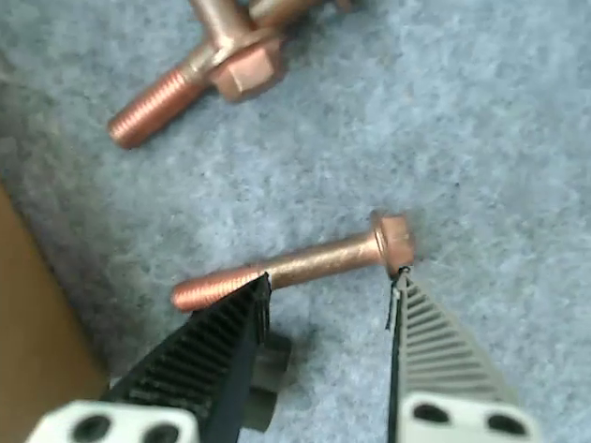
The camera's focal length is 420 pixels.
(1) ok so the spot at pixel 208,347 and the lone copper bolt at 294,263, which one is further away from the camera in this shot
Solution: The lone copper bolt at 294,263.
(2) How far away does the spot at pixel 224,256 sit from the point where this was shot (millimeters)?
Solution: Approximately 133 mm.
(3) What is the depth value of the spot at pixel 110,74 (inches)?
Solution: Approximately 4.4 in.
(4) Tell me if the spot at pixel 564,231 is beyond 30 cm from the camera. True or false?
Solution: False.
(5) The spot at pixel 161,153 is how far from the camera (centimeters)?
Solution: Approximately 11.9 cm.
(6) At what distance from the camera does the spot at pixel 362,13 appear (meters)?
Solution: Approximately 0.107 m.
